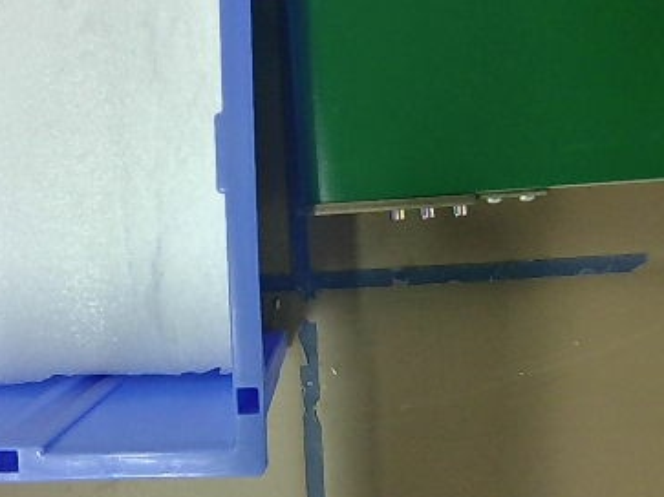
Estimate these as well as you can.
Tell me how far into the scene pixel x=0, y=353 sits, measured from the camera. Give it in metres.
Approximately 0.429m.
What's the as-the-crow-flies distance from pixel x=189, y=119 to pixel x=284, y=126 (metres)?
0.050m or so.
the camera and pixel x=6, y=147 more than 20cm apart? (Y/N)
Y.
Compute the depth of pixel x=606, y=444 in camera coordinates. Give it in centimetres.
Close to 45.5cm.
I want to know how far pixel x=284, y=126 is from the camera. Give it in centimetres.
Maybe 44.1cm.
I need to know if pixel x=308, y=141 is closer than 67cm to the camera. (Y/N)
Y.
